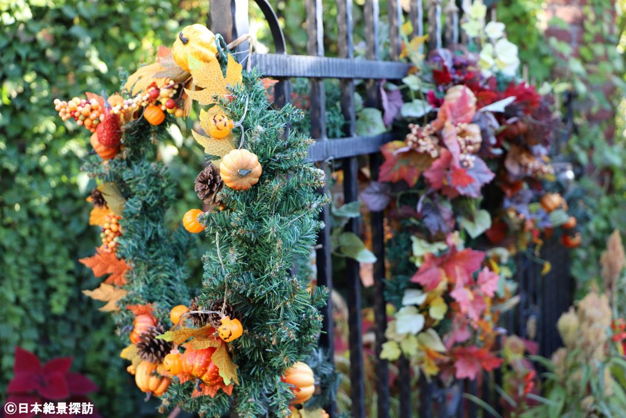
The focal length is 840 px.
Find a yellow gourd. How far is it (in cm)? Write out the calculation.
Pixel: (194, 46)
Edges: (174, 58), (213, 33)
Apparent size = sqrt((213 - 174)^2 + (58 - 33)^2) = 46 px
Actual size: about 6.8 cm
Distance from the camera = focal length * actual size / apparent size = 840 * 6.8 / 46 = 124.2 cm
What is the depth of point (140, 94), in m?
1.321
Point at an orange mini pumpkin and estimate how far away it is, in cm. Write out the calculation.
Pixel: (202, 365)
Edges: (184, 350), (220, 383)
Apparent size = sqrt((220 - 184)^2 + (383 - 350)^2) = 49 px
Actual size: about 6.9 cm
Distance from the camera = focal length * actual size / apparent size = 840 * 6.9 / 49 = 118.3 cm
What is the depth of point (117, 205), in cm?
138.2
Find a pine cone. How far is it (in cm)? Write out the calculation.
Pixel: (209, 185)
Edges: (208, 205), (210, 163)
Apparent size = sqrt((210 - 208)^2 + (205 - 163)^2) = 42 px
Actual size: about 6.0 cm
Distance from the camera = focal length * actual size / apparent size = 840 * 6.0 / 42 = 120.0 cm
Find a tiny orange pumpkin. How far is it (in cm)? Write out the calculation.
Pixel: (240, 169)
Edges: (219, 167), (262, 171)
Apparent size = sqrt((262 - 219)^2 + (171 - 167)^2) = 43 px
Actual size: about 5.9 cm
Distance from the camera = focal length * actual size / apparent size = 840 * 5.9 / 43 = 115.3 cm
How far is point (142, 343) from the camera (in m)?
1.302
